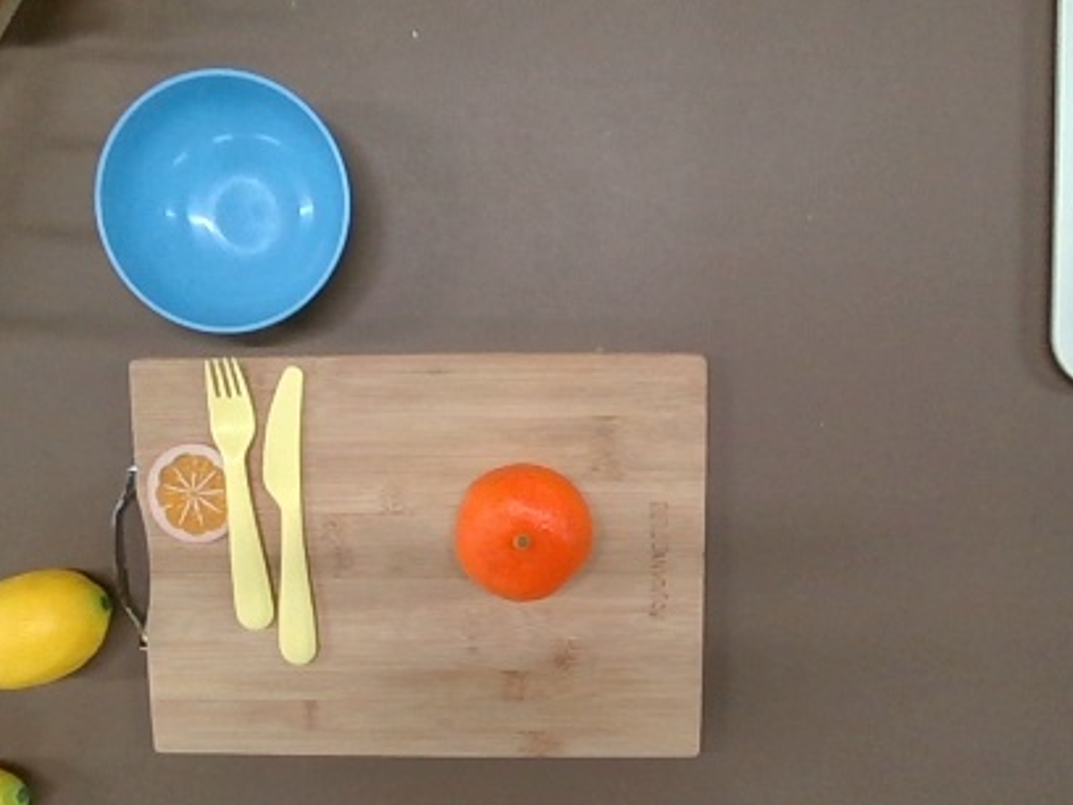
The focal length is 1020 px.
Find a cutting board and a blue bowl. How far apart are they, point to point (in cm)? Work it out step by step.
Cutting board: at (429, 669), depth ≈ 60.0 cm
Blue bowl: at (224, 185), depth ≈ 56.6 cm
Gap in the image plane ≈ 29.8 cm
Depth gap = 60.0 - 56.6 = 3.4 cm
Total distance = √(gap in the image plane² + depth gap²) = √(29.8² + 3.4²) = 30.0 cm
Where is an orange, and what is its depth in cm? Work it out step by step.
Pixel: (522, 524)
Edges: (523, 464), (523, 601)
Size in pixels = 601 - 464 = 137 px
Physical size ≈ 7.3 cm
Depth = focal length · physical size / size in pixels = 1020 · 7.3 / 137 = 54.4 cm
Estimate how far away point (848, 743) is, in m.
0.61
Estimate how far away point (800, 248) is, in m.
0.57
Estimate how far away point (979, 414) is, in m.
0.58
